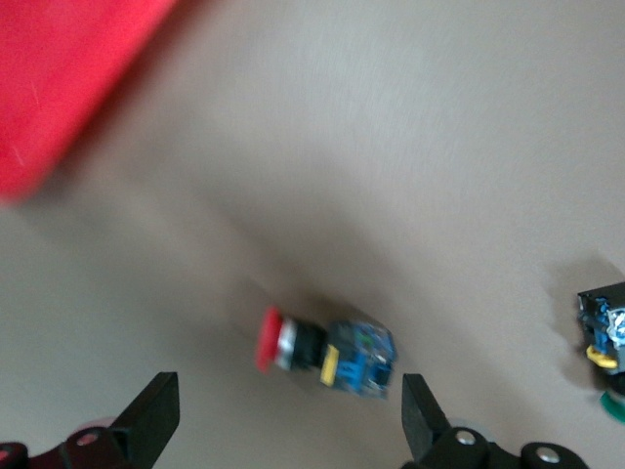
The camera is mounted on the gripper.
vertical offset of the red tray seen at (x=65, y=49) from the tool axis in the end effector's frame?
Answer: up by 16.5 cm
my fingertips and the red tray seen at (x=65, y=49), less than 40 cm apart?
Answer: yes
